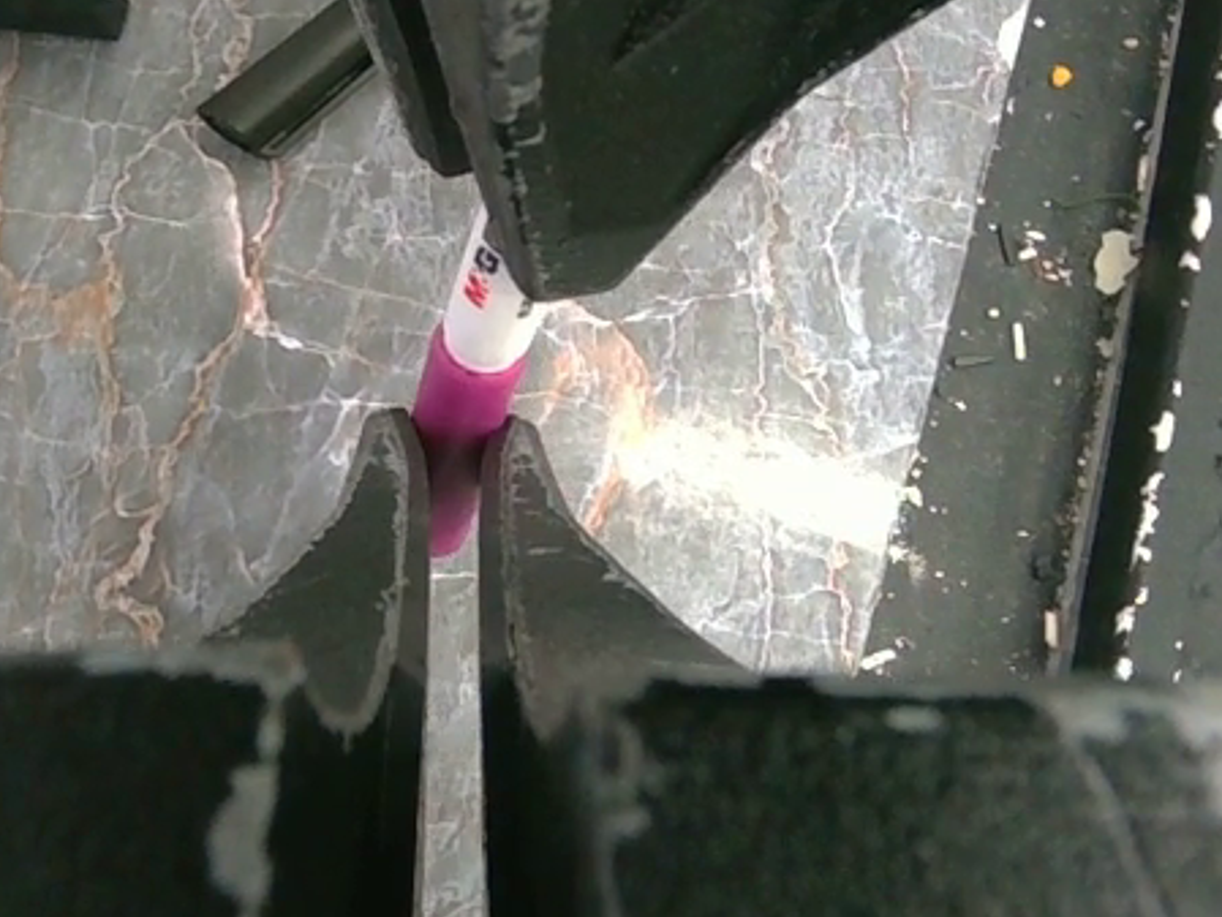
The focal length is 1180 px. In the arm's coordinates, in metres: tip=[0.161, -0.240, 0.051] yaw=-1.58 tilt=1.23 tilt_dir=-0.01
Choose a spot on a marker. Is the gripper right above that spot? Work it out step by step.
Marker: pixel (488, 330)
Where the gripper would land: (463, 440)
Offset right in the picture ~ 0.003 m
Offset up in the picture ~ 0.004 m
Picture right, in the arm's axes = (cos(yaw), sin(yaw)) = (cos(-1.58), sin(-1.58)) = (-0.009, -1.000)
Picture up, in the arm's axes = (-sin(yaw), cos(yaw)) = (1.000, -0.009)
Move = offset right * picture right + offset up * picture up = 0.003 * (-0.009, -1.000) + 0.004 * (1.000, -0.009) = (0.004, -0.003) m
New position = tip + move = (0.161, -0.240) + (0.004, -0.003) = (0.165, -0.243) m
Distance to move = sqrt(0.004**2 + (-0.003)**2) = 0.005 m
Lined up (within 0.02 m)? 0.005 < 0.02, so yes
